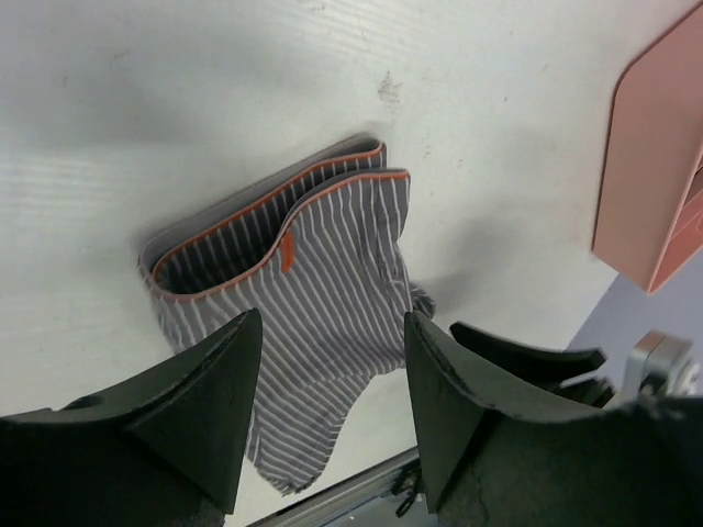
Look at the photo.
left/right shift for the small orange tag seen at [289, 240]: 2.6 centimeters to the left
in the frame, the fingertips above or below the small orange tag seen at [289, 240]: below
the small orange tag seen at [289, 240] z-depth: 21.8 centimeters
